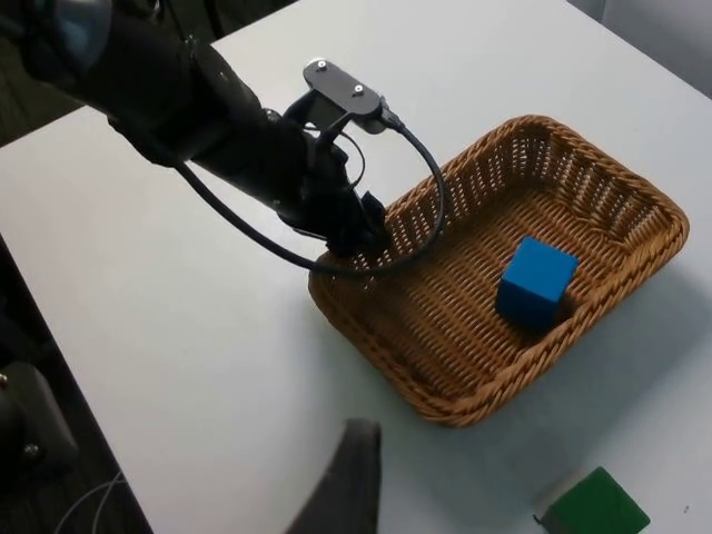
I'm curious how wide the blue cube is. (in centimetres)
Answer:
5.0cm
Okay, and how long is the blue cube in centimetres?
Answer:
7.3cm
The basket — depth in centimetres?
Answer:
61.1cm
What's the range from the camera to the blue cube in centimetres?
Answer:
56.3cm
